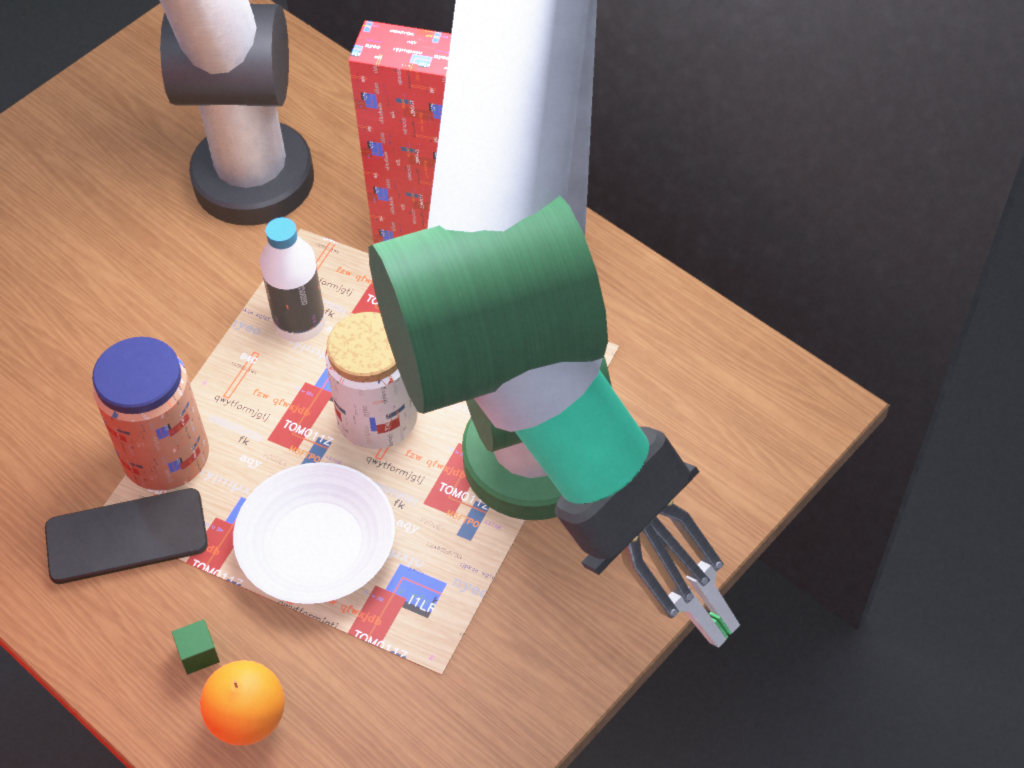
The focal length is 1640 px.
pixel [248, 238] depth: 1.81 meters
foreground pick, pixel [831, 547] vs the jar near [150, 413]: The jar near [150, 413]
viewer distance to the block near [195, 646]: 1.49 meters
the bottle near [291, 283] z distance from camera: 1.64 meters
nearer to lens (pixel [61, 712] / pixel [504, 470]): Pixel [504, 470]
